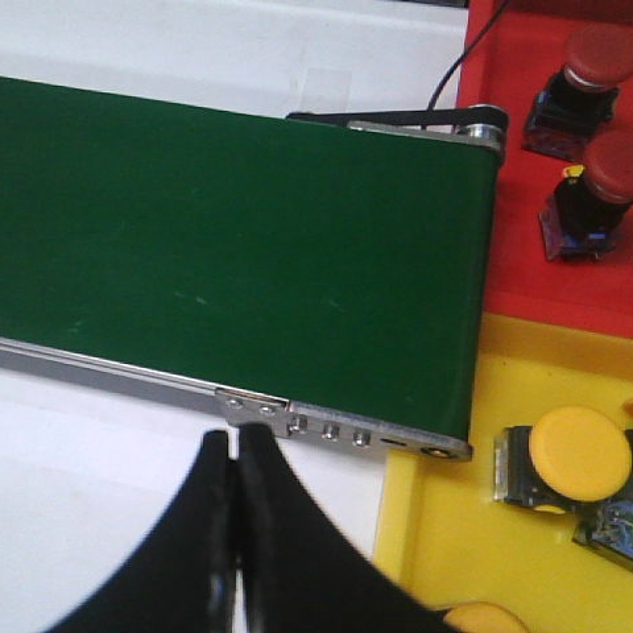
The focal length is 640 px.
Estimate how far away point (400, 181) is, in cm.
32.2
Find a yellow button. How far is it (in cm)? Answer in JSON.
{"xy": [580, 454], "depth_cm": 25.7}
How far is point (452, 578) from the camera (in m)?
0.31
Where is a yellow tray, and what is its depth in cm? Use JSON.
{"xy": [454, 546], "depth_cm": 31.9}
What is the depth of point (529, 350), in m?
0.34
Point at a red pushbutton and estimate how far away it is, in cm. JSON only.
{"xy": [621, 157], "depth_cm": 30.3}
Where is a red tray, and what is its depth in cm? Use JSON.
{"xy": [607, 297], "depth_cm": 36.1}
